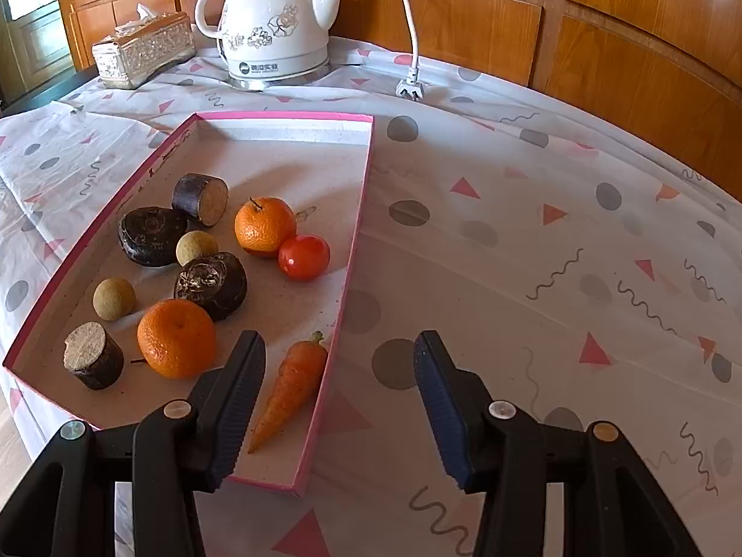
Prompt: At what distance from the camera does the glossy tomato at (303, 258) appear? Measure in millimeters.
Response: roughly 208 millimeters

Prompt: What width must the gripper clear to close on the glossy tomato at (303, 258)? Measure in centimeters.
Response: roughly 3.0 centimeters

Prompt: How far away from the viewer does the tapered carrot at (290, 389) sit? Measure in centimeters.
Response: roughly 15.7 centimeters

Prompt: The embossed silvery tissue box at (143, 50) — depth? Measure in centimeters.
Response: roughly 50.0 centimeters

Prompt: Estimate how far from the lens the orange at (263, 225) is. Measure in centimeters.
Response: roughly 21.5 centimeters

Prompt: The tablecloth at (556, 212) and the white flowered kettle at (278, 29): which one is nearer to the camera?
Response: the tablecloth

